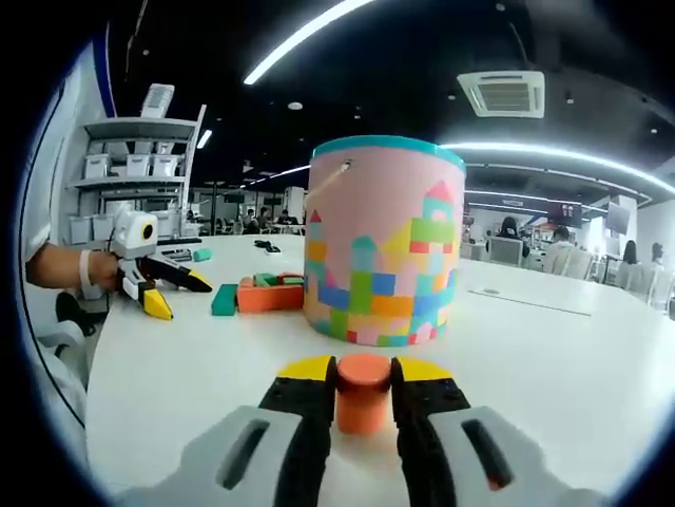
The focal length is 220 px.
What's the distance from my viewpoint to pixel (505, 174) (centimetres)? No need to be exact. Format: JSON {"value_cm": 433}
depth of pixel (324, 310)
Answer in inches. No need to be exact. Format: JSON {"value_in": 9}
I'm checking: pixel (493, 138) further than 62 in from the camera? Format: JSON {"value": true}
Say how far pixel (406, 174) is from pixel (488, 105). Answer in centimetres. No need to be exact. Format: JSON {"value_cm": 279}
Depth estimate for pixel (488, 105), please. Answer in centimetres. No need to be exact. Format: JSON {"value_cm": 178}
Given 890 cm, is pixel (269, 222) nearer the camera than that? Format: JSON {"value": true}
